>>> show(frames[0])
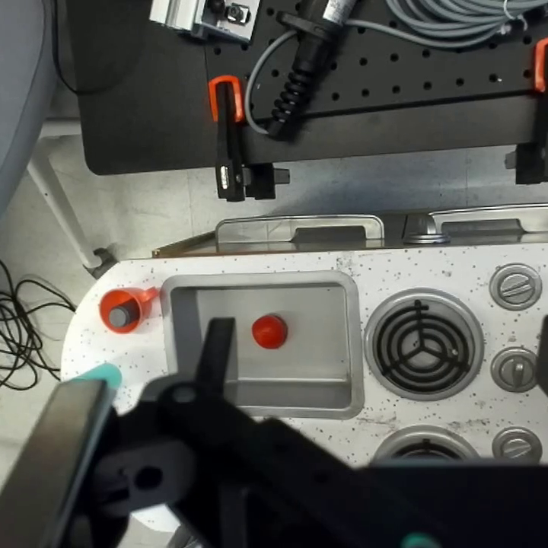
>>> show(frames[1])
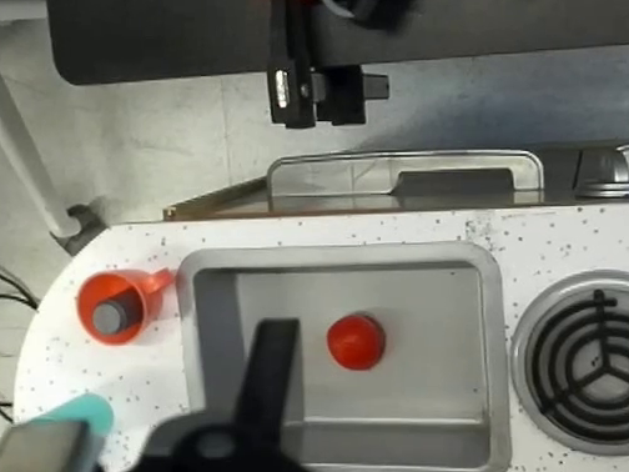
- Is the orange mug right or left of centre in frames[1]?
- left
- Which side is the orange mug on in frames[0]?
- left
